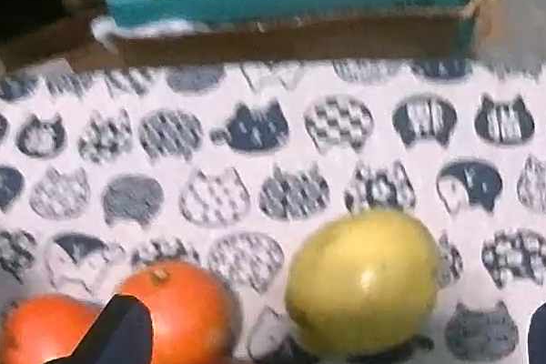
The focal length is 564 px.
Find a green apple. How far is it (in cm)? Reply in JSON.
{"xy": [363, 282], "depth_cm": 25.0}
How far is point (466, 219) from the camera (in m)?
0.326
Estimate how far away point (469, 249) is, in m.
0.316
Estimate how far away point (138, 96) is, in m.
0.358
